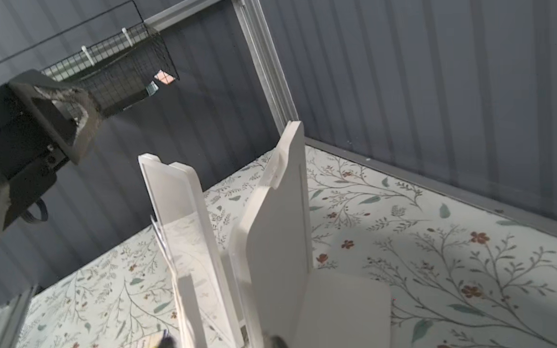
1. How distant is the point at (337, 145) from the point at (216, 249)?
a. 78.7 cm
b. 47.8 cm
b.
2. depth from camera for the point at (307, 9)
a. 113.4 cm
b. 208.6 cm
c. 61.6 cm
c.
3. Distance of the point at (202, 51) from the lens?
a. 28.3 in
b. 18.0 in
a.
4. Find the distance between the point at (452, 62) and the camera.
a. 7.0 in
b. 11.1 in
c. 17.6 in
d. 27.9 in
c.
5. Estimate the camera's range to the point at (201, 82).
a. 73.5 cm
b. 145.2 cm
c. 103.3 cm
a.
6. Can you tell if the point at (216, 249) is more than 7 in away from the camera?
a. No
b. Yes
b.
